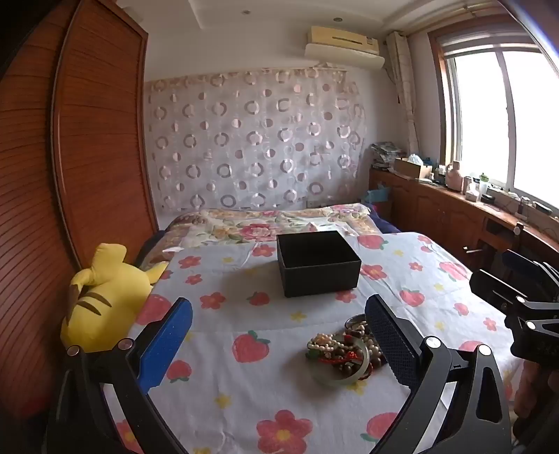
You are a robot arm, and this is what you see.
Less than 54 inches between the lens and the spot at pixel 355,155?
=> nope
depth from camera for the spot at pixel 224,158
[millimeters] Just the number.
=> 1995
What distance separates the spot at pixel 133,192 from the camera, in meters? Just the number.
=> 0.981
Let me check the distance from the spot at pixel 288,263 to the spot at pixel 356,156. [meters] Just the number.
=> 2.106
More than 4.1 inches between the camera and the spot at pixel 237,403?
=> yep
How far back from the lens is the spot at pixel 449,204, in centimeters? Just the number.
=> 116.8
